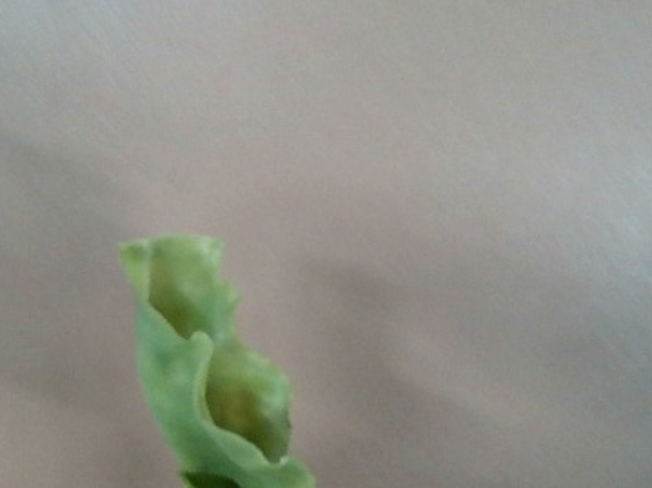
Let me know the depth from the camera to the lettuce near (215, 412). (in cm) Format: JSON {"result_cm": 12.9}
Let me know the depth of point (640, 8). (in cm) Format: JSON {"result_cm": 20.8}
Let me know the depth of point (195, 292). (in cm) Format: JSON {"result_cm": 12.9}
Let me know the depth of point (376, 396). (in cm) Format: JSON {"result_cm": 22.6}
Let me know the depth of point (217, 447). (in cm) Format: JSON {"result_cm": 12.4}
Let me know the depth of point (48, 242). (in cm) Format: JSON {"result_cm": 21.4}
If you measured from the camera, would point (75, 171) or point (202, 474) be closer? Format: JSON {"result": "point (202, 474)"}
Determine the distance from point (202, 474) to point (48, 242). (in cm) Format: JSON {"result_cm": 11.6}
